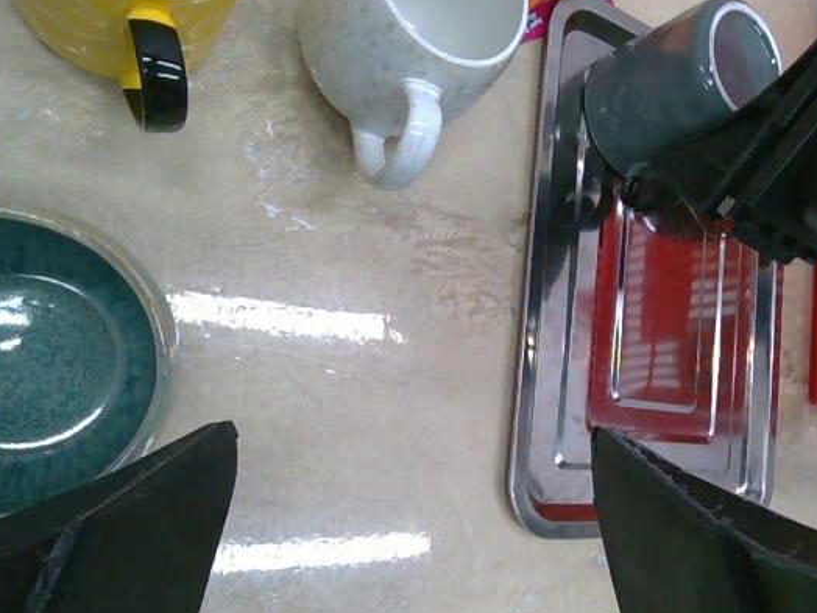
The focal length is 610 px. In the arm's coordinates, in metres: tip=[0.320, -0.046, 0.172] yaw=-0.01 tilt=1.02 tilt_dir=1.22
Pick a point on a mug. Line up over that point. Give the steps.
Mug: at (406, 36)
Going straight down, the gripper lands at: (259, 414)
Offset right in the image ~ 0.030 m
Offset up in the image ~ 0.150 m
Image right, in the arm's axes = (cos(yaw), sin(yaw)) = (cos(-0.01), sin(-0.01)) = (1.000, -0.010)
Image up, in the arm's axes = (-sin(yaw), cos(yaw)) = (0.010, 1.000)
Move = offset right * image right + offset up * image up = 0.030 * (1.000, -0.010) + 0.150 * (0.010, 1.000) = (0.032, 0.150) m
Goal = tip + move = (0.320, -0.046) + (0.032, 0.150) = (0.352, 0.104) m
Length of the move = sqrt(0.032**2 + 0.150**2) = 0.153 m
Lined up to begin with (within 0.02 m)? 0.153 >= 0.02, so no
